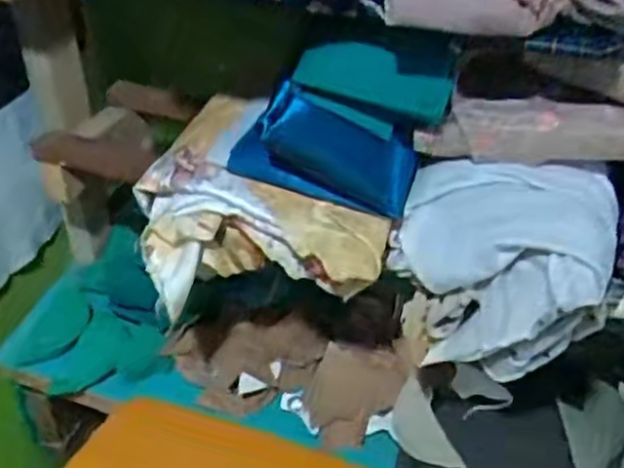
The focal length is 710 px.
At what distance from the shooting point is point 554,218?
1.923ft

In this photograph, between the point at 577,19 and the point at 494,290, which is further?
the point at 494,290

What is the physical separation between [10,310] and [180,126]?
1.221ft

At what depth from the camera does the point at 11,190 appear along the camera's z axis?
947 mm

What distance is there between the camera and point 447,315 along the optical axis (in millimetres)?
650

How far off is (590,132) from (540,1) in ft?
0.446

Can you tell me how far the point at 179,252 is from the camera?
2.229 feet

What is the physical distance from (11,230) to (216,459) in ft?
1.605

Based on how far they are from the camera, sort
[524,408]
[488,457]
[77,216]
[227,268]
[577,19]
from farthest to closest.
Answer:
1. [77,216]
2. [524,408]
3. [488,457]
4. [227,268]
5. [577,19]

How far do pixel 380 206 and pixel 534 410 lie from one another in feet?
1.161

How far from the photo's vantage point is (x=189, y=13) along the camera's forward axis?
0.639 metres

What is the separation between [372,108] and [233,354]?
15.32 inches

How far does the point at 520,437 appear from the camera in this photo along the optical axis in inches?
32.37

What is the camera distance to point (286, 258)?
66.3 cm

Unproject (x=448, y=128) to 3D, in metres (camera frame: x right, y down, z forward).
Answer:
(0.118, -0.091, 0.618)

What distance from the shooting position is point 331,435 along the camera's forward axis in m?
0.814

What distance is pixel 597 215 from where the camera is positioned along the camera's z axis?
1.938 ft

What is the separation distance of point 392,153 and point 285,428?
1.180 feet

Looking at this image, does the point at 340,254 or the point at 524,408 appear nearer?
the point at 340,254

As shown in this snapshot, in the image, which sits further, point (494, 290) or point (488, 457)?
point (488, 457)

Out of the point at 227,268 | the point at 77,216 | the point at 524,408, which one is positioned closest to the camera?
the point at 227,268

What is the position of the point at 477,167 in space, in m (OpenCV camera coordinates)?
(0.144, -0.058, 0.625)

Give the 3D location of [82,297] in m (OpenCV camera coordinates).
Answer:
(-0.316, 0.088, 0.964)
